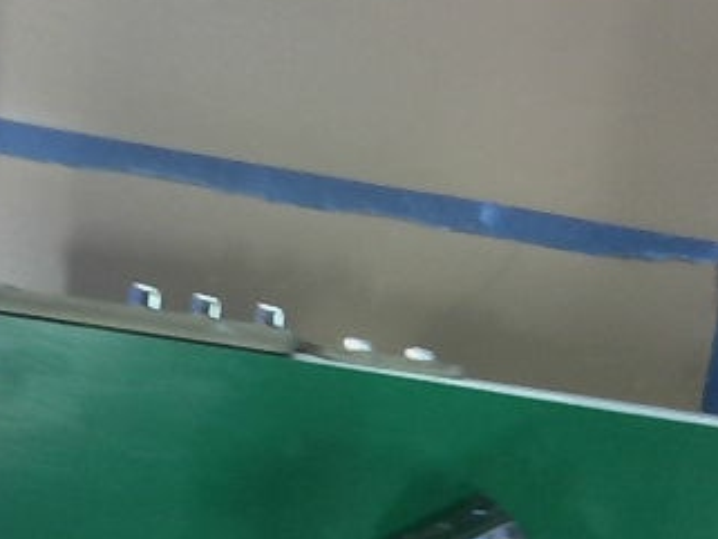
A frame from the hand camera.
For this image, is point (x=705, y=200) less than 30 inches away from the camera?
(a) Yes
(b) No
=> a
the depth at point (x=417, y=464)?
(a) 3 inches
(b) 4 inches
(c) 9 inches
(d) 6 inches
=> c
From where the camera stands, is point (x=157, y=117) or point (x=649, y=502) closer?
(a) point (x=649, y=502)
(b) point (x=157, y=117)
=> a
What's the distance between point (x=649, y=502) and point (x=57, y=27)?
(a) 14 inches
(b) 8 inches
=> b
